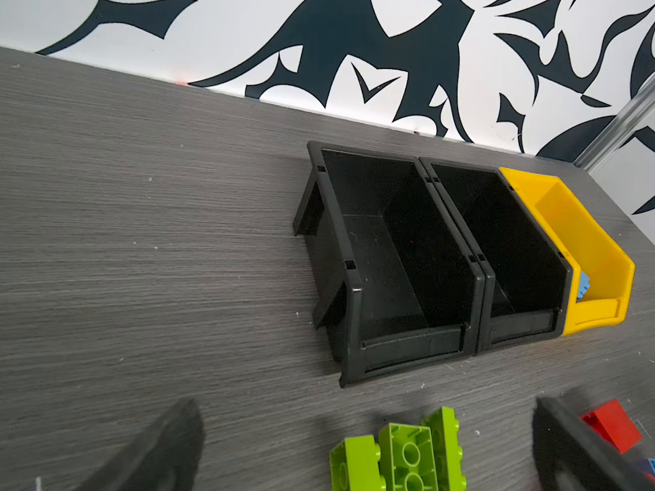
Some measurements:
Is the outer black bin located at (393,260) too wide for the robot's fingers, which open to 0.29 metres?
no
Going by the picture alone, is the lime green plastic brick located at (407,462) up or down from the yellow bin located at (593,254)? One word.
down
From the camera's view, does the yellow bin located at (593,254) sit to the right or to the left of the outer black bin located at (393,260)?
right
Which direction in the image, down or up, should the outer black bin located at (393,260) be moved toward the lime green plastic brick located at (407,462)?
down
